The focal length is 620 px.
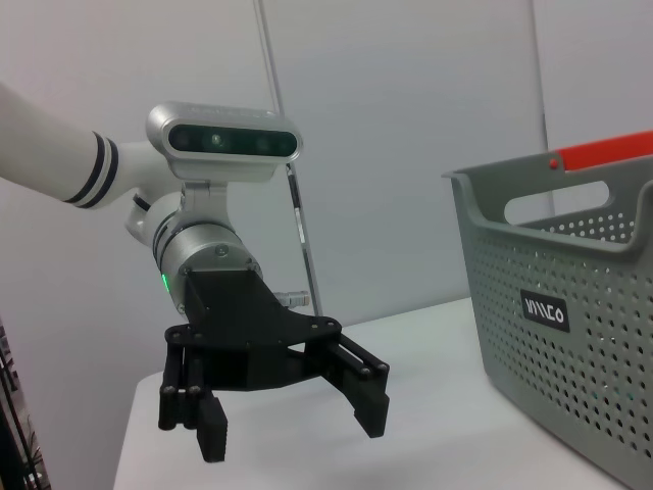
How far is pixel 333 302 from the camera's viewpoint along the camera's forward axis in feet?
2.756

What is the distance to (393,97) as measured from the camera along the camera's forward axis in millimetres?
806

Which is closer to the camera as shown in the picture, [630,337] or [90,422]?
[630,337]

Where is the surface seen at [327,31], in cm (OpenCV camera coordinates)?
(-0.7, -27.0, 77.8)

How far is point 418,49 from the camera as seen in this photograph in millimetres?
800

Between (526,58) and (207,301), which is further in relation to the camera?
(526,58)

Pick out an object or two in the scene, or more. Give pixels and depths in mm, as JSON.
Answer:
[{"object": "bin", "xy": [570, 306], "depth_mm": 390}]

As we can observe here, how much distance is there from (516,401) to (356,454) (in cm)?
13.5

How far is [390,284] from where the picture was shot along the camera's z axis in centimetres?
84.8

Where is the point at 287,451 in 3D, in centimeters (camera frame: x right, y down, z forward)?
(-3.8, 17.3, 52.2)

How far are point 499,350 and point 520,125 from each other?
42.7cm

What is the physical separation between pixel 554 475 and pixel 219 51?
59.7cm

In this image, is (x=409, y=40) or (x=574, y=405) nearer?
(x=574, y=405)

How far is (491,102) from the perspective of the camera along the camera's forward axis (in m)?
0.829

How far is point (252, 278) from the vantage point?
1.331 ft

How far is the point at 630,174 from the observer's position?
606 mm

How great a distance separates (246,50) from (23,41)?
0.256 metres

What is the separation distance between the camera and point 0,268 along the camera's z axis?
764 mm
